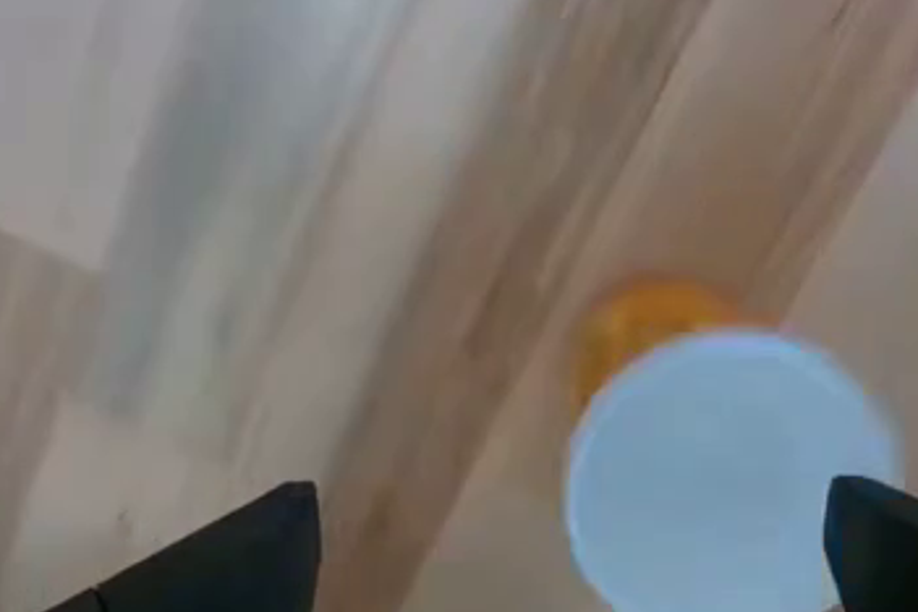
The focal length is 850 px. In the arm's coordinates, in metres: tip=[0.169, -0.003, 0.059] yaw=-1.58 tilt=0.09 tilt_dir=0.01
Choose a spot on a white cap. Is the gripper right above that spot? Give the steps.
White cap: pixel (728, 482)
Where the gripper would land: (571, 510)
Error right in the image ≈ 0.021 m
Error up in the image ≈ 0.003 m
Image right, in the arm's axes = (cos(yaw), sin(yaw)) = (cos(-1.58), sin(-1.58)) = (-0.009, -1.000)
Image up, in the arm's axes = (-sin(yaw), cos(yaw)) = (1.000, -0.009)
Move = error right × image right + error up × image up = 0.021 × (-0.009, -1.000) + 0.003 × (1.000, -0.009) = (0.003, -0.021) m
Target = tip + move = (0.169, -0.003) + (0.003, -0.021) = (0.172, -0.024) m
Distance to move = √(0.003² + (-0.021)²) = 0.021 m
Lined up (within 0.02 m)? 0.021 ≥ 0.02, so no
